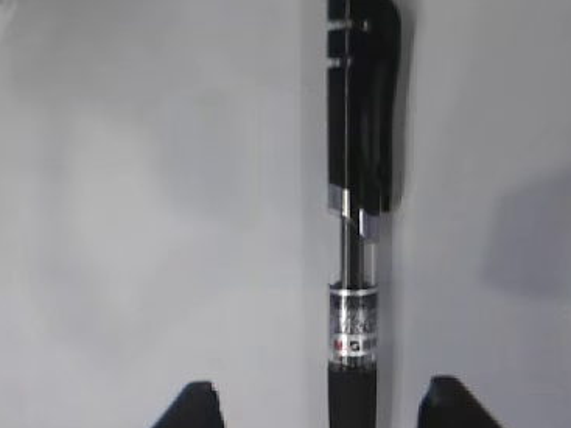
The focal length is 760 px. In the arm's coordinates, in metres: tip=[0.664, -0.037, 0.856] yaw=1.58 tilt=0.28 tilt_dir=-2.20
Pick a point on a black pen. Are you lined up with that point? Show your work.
Black pen: pixel (353, 288)
Going straight down, the gripper lands at: (363, 291)
Error right in the image ≈ -0.002 m
Error up in the image ≈ 0.001 m
Image right, in the arm's axes = (cos(yaw), sin(yaw)) = (cos(1.58), sin(1.58)) = (-0.009, 1.000)
Image up, in the arm's axes = (-sin(yaw), cos(yaw)) = (-1.000, -0.009)
Move = error right * image right + error up * image up = -0.002 * (-0.009, 1.000) + 0.001 * (-1.000, -0.009) = (-0.001, -0.002) m
Goal = tip + move = (0.664, -0.037) + (-0.001, -0.002) = (0.663, -0.039) m
Length of the move = sqrt((-0.001)^2 + (-0.002)^2) = 0.002 m
Lined up (within 0.02 m)? 0.002 < 0.02, so yes
